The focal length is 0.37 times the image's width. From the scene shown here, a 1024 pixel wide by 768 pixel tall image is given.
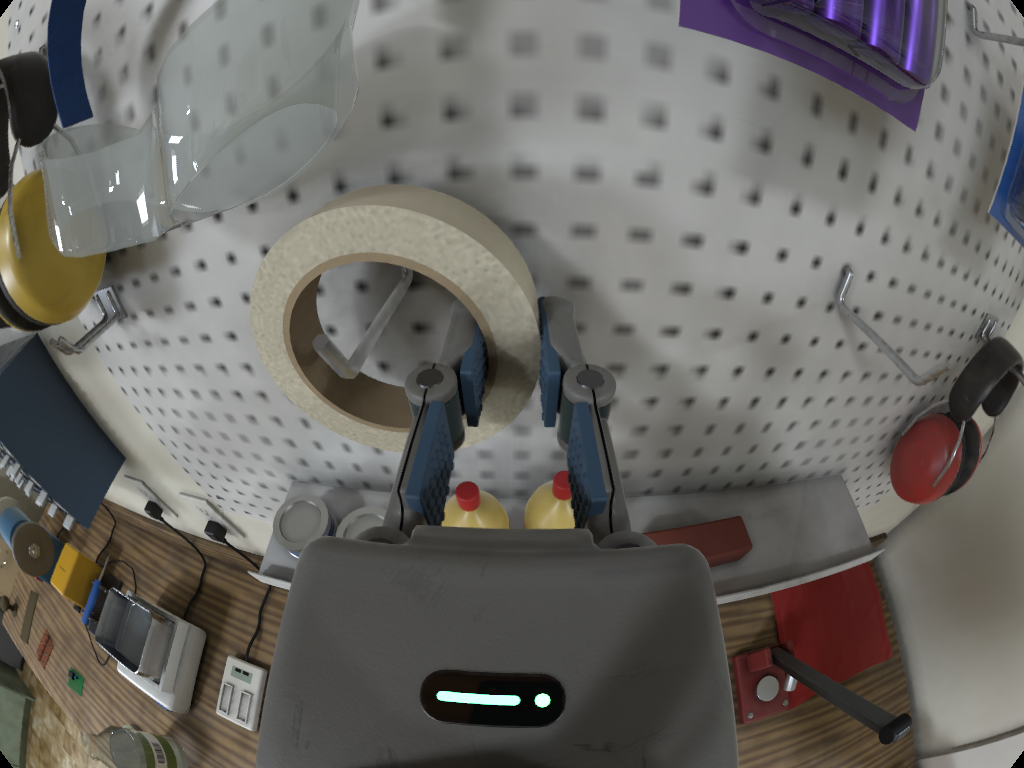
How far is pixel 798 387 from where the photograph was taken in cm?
20.3

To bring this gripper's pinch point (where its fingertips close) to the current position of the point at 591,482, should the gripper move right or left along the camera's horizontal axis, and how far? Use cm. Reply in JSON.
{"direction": "right", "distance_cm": 1.7}

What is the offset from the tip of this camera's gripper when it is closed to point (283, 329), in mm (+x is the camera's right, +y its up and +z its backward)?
(-84, 6, 14)

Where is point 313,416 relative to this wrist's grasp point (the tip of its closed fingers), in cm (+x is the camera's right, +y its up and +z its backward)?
(-8.9, -2.8, -1.8)

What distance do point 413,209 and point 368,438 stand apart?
106 millimetres

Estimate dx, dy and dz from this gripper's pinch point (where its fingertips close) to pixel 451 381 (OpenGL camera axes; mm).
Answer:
(-17, -13, 33)

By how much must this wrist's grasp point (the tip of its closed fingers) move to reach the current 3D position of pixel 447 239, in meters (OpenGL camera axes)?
(-0.018, 0.027, 0.035)

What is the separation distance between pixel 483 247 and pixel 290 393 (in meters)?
0.11

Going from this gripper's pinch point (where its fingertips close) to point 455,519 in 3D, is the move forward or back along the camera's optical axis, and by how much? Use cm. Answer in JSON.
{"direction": "forward", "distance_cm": 4.6}

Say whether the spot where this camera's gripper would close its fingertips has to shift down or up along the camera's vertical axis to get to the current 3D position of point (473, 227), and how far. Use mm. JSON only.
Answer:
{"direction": "up", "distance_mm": 33}

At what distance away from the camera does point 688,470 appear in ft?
0.86

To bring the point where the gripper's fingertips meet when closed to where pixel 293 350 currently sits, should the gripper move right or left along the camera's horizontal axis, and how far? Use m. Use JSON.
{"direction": "left", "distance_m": 0.084}

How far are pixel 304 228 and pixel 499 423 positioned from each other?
0.335 ft

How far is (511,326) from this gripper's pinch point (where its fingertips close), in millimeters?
16

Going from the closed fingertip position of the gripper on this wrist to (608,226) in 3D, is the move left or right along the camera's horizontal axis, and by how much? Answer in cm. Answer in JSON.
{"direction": "right", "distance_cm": 4.0}

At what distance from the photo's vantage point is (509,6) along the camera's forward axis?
0.283ft

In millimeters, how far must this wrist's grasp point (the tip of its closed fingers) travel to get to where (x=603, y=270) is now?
60

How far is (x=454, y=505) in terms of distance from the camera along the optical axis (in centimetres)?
18.7

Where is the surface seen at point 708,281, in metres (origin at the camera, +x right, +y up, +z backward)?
(0.094, 0.049, -0.160)

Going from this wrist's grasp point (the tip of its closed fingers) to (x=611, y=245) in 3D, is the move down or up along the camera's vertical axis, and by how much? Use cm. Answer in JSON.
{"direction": "up", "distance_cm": 4.6}
